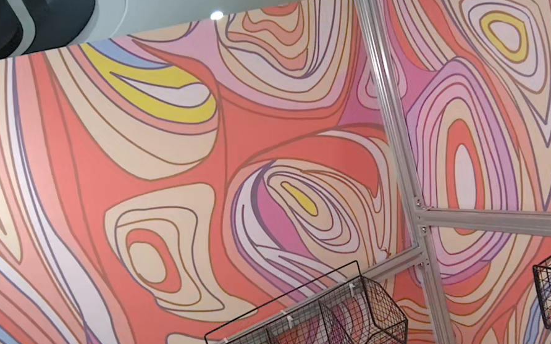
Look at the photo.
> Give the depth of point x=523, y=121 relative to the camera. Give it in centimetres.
67.5cm
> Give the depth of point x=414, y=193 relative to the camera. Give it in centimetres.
94.8cm
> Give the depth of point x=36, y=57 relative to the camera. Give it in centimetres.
74.5cm
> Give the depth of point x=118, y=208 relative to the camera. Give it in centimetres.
76.3cm
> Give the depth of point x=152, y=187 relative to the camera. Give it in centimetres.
78.4cm
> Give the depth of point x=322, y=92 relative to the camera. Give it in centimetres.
90.9cm
